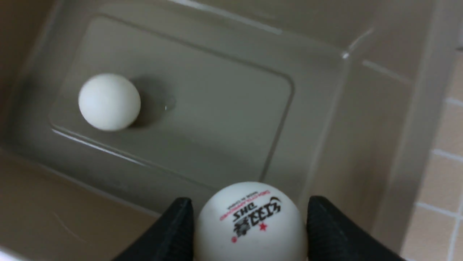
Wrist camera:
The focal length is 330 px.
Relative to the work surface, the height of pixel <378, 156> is 8 cm.
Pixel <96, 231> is 5 cm above the work surface.
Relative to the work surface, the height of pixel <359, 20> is 3 cm.
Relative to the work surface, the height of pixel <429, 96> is 9 cm.
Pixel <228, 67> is 0 cm above the work surface.
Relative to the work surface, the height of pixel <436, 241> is 0 cm.
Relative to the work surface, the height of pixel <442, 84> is 9 cm.
